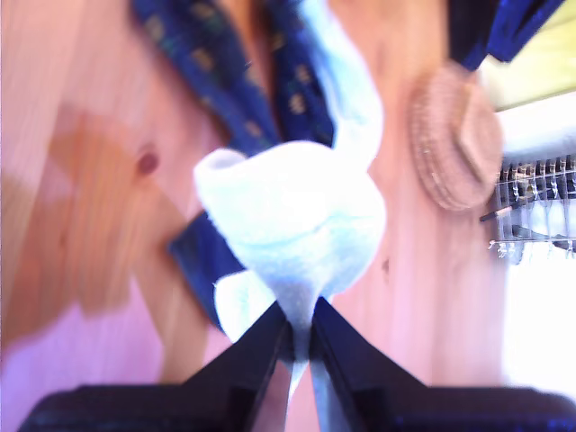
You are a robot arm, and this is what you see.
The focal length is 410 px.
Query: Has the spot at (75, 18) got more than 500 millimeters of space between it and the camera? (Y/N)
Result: N.
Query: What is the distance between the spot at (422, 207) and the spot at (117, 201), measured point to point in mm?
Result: 355 millimeters.
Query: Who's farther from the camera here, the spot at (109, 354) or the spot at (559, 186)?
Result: The spot at (559, 186).
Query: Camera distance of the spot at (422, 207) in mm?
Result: 487 millimeters.
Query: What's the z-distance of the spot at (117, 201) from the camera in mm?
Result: 245 millimeters.
